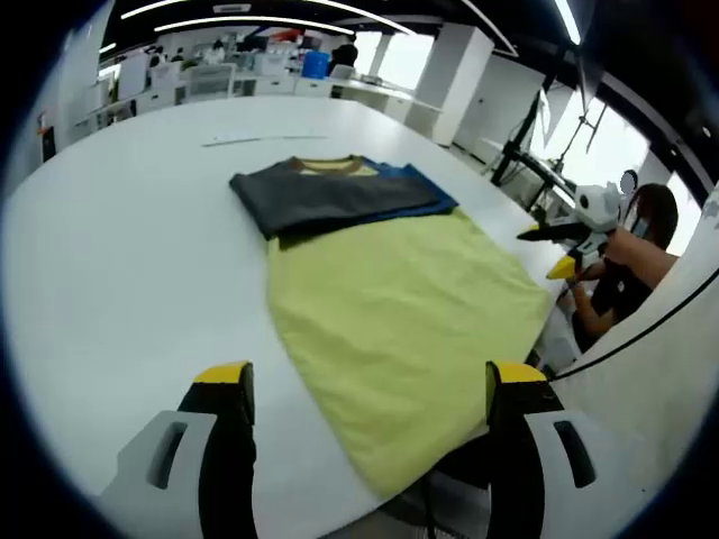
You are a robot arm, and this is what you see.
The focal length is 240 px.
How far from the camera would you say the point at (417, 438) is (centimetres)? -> 14.1 centimetres, roughly.
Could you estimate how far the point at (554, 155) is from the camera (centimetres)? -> 289.2 centimetres or so.
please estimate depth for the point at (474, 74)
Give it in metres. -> Roughly 2.880 metres.
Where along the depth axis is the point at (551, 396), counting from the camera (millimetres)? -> Close to 60 millimetres.
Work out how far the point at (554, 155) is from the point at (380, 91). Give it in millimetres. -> Looks like 3159 millimetres.
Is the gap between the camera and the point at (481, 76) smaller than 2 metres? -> No
